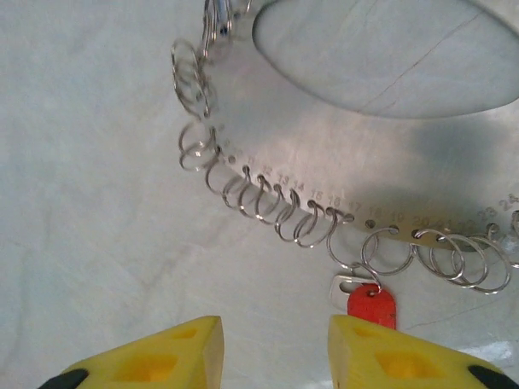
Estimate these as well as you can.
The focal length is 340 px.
From the wrist camera, does the red-headed key located at (373, 305) show up left or right of the gripper? Tell me briefly. right
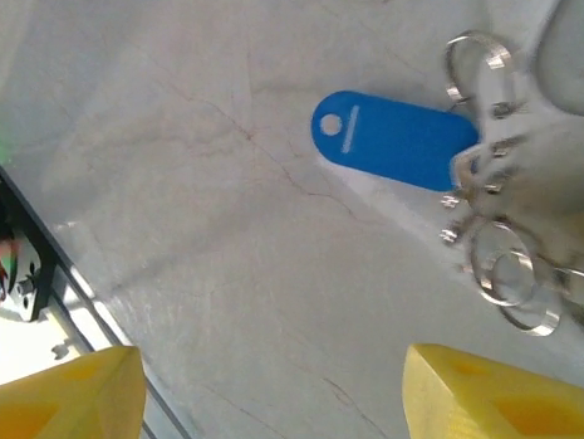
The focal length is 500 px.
From the wrist camera, does the blue tag located at (394, 142) show up left or right of the gripper? Tell me briefly. right
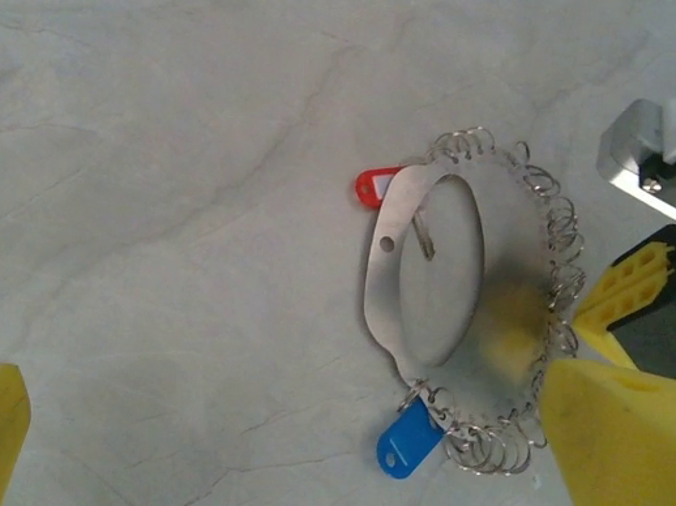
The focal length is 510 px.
From the wrist camera, does the red key located at (376, 187) show up left or right of the gripper? Tell me briefly. right
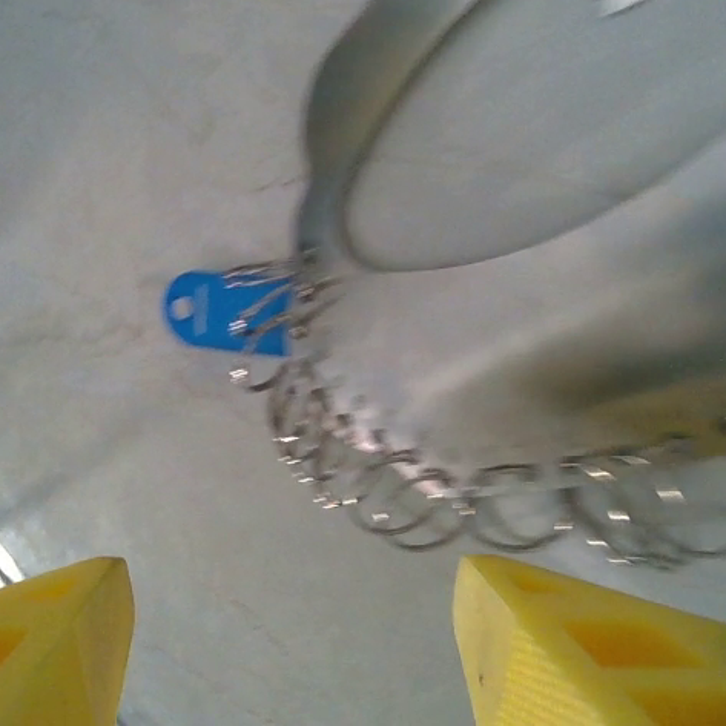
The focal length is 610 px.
From the wrist camera, does the blue plastic tag located at (209, 312) show up left or right of the gripper? Tell me briefly. left
